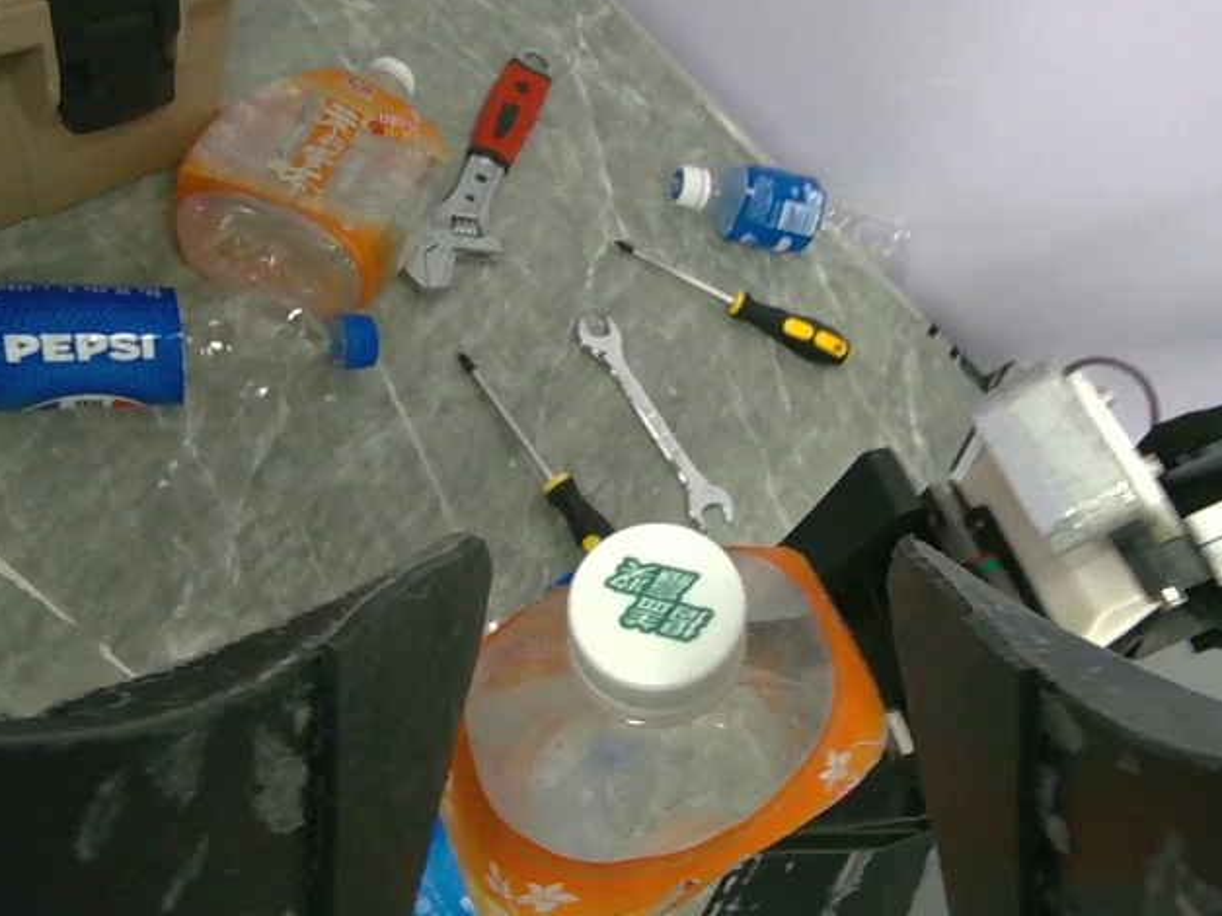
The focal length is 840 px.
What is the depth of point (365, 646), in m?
0.098
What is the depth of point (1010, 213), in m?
0.715
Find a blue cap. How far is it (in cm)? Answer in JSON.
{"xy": [353, 349], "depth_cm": 45.6}
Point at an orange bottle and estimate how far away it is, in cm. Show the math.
Location: (312, 174)
Edge pixels: (180, 244), (444, 151)
Size in pixels = sqrt((444 - 180)**2 + (244 - 151)**2) = 280 px
Real size ~ 15.6 cm
Depth = focal length * real size / size in pixels = 840 * 15.6 / 280 = 46.8 cm
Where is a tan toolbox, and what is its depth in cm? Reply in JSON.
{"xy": [59, 73], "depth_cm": 32.9}
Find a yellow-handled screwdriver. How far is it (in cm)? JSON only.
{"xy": [805, 336], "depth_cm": 64.8}
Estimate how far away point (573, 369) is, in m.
0.559
